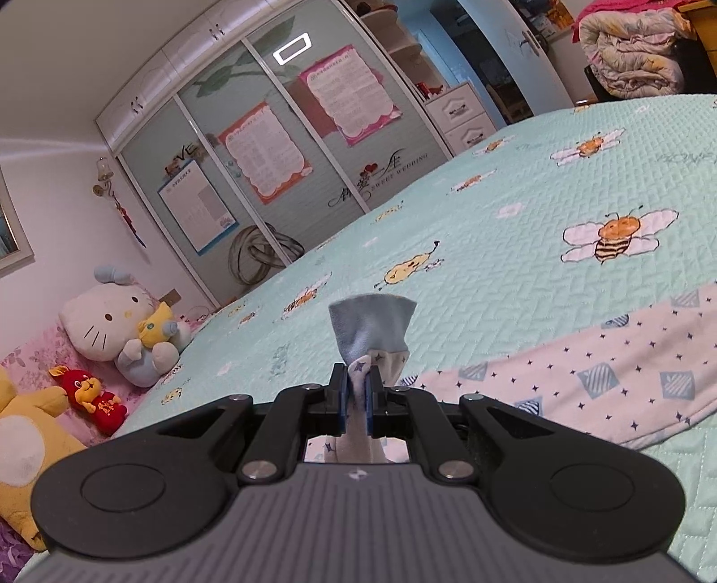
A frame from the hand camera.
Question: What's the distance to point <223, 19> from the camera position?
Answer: Close to 1.678 m.

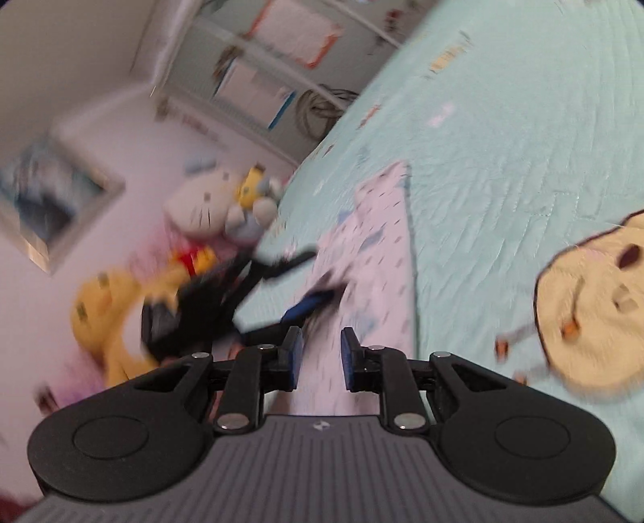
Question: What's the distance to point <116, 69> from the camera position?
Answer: Close to 1.824 m.

